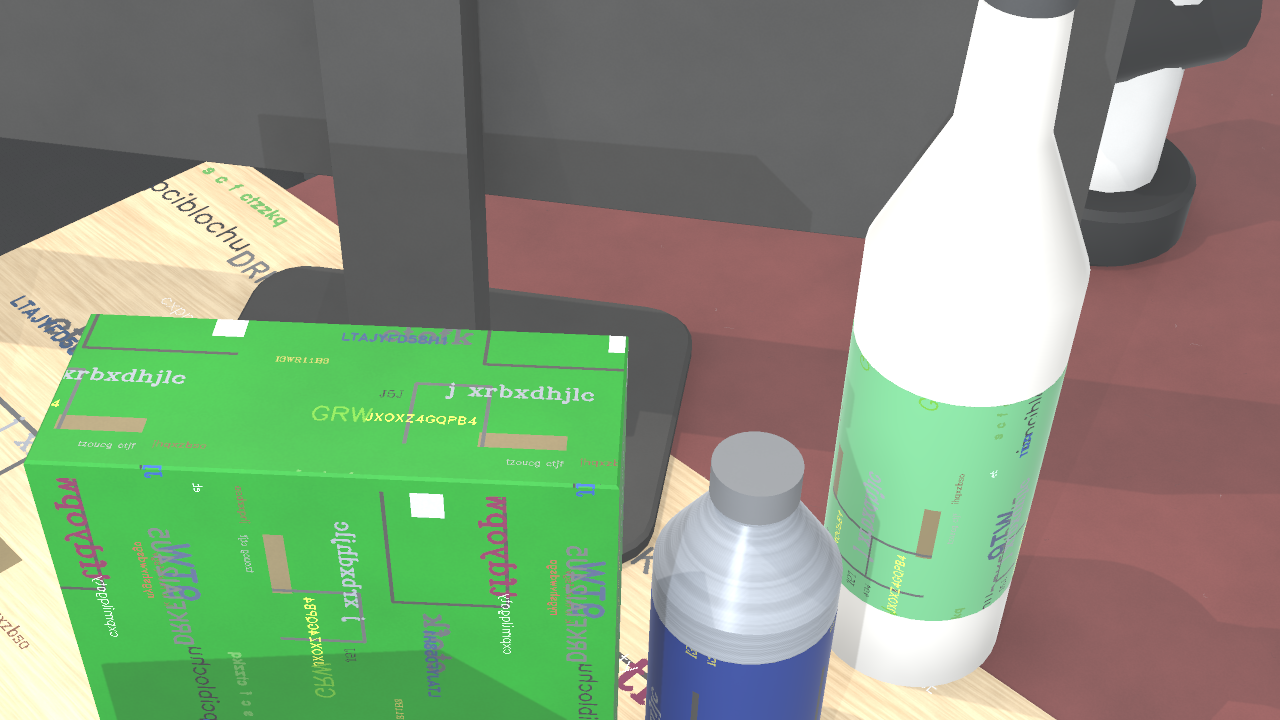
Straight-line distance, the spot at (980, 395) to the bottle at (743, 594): 4.1 inches.
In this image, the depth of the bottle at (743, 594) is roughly 21.1 inches.
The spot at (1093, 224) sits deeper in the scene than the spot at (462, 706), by 13.4 inches.
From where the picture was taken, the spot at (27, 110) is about 27.2 inches away.
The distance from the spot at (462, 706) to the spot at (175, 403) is 5.1 inches.
